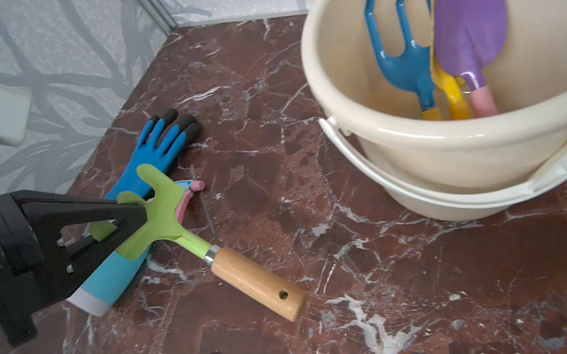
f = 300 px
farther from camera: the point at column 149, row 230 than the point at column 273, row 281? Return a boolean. True
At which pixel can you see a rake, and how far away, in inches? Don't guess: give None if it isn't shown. column 194, row 243, 10 inches
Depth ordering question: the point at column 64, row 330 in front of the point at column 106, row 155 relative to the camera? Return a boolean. True
